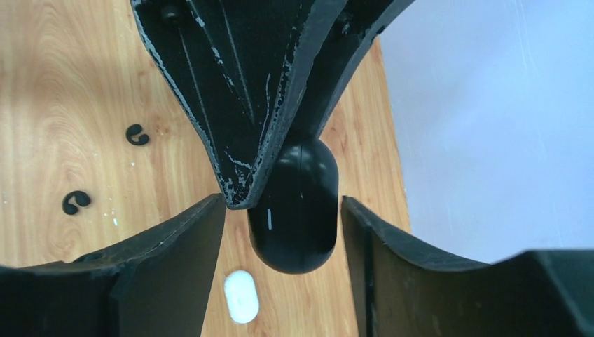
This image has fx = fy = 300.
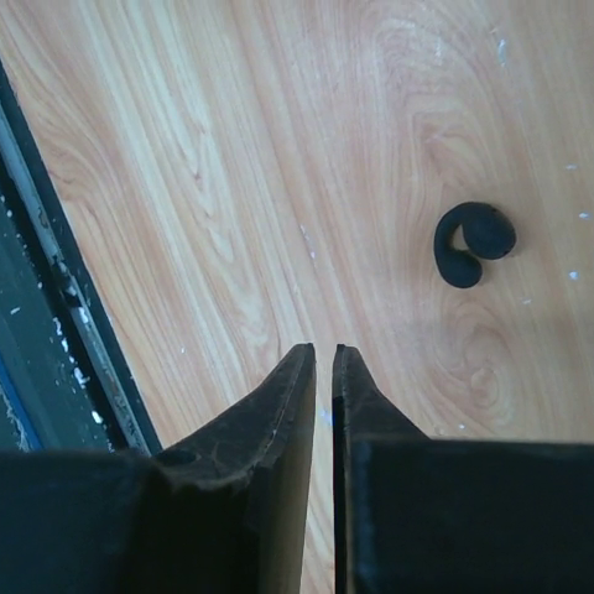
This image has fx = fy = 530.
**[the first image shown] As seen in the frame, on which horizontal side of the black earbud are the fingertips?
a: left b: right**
b

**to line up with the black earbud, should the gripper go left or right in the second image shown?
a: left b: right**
b

